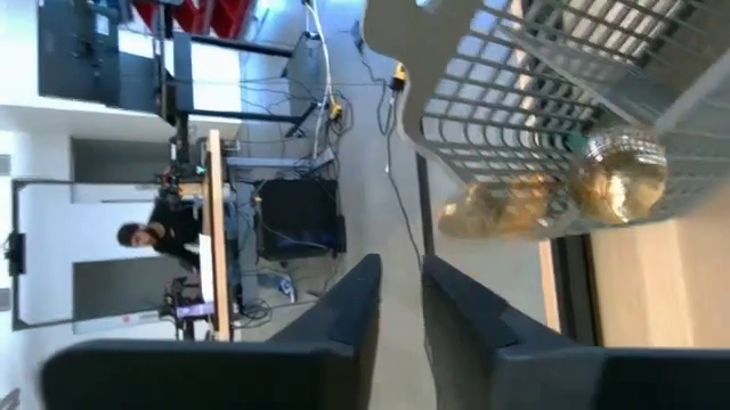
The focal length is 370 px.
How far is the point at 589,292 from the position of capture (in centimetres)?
26.8

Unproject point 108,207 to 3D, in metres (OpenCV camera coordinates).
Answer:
(-2.945, -0.012, 4.151)

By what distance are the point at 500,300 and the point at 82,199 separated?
506.0 centimetres

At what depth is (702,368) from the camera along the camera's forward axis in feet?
0.112

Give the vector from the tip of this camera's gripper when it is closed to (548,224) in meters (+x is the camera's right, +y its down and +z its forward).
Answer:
(0.069, -0.012, 0.052)

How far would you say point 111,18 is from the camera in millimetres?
1963

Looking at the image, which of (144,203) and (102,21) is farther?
(144,203)

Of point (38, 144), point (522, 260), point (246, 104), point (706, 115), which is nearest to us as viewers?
point (706, 115)

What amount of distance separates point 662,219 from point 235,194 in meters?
2.413

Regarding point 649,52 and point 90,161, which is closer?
point 649,52

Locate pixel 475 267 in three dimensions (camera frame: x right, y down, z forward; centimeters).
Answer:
(38.8, 21.2, 134.2)

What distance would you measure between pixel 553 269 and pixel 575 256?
1.8 centimetres

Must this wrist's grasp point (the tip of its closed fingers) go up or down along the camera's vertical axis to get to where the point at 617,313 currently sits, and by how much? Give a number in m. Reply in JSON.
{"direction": "down", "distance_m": 0.053}

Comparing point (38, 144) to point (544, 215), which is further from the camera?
point (38, 144)

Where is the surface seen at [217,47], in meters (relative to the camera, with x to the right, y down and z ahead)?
(-1.065, -1.141, 2.585)

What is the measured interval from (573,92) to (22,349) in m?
5.074

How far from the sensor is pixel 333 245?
2301mm

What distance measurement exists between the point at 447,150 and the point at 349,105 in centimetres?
207.7

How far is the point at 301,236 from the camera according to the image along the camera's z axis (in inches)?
87.85

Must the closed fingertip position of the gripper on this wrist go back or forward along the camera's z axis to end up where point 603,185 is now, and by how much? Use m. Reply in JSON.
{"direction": "forward", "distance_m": 0.027}

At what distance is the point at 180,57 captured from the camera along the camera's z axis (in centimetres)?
224.5

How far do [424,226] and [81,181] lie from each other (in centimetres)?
420.0

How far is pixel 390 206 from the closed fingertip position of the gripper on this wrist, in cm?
172.8

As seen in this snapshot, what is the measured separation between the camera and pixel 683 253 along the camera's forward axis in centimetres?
21.9

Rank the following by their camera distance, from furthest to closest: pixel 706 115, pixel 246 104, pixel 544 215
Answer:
pixel 246 104
pixel 544 215
pixel 706 115

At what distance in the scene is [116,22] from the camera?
1977 millimetres

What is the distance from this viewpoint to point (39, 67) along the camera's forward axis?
1759 millimetres
